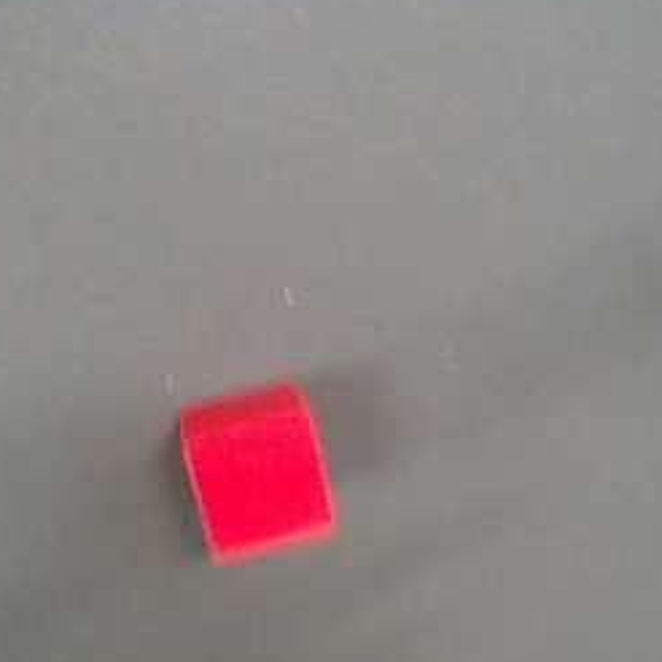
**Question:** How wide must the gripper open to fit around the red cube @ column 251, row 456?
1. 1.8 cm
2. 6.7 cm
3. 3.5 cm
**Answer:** 3.

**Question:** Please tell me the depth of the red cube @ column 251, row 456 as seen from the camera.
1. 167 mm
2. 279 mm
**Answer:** 2.

